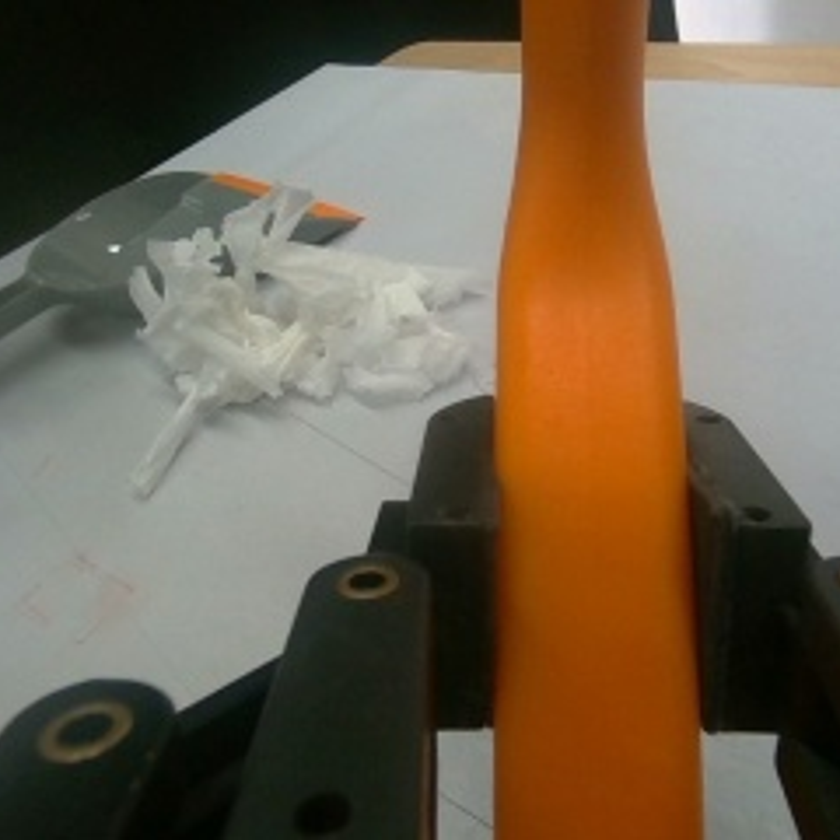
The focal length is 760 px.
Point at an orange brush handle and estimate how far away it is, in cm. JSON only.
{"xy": [596, 670], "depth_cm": 7.8}
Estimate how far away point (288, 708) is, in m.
0.055
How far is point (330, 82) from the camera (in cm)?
61.9
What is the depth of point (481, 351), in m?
0.306
